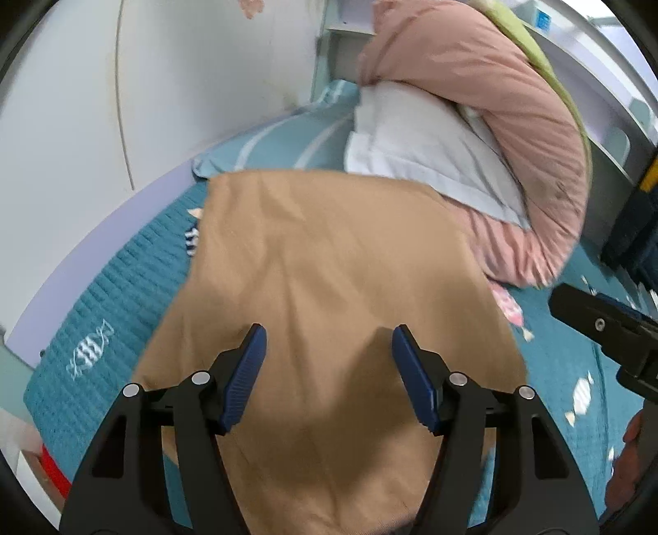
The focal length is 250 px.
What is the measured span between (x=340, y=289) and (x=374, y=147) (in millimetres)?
262

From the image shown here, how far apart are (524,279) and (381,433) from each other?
1.349 ft

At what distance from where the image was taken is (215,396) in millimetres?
66

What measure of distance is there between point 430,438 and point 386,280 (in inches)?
3.53

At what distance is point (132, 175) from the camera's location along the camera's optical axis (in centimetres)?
28.5

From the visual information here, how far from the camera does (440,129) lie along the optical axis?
0.322 metres

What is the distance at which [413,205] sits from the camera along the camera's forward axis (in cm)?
18.3

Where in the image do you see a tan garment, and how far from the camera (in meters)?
(324, 296), 0.131 meters

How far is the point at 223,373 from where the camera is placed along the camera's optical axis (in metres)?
0.075

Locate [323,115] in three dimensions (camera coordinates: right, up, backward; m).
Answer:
(-0.013, 0.365, -0.540)

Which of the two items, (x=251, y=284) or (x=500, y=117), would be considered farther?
(x=500, y=117)

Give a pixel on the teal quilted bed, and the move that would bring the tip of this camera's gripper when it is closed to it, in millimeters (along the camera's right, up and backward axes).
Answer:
(115, 296), offset (-284, -7, -113)

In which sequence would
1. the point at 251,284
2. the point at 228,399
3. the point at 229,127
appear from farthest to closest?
the point at 229,127 > the point at 251,284 > the point at 228,399

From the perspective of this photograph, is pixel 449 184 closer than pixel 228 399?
No

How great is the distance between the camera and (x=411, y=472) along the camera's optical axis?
8.6 cm

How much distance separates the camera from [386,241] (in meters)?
0.155

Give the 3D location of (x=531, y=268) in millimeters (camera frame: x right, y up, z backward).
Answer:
(351, -6, -334)

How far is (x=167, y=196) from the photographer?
0.361 m

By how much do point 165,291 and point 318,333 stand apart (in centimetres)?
25.7
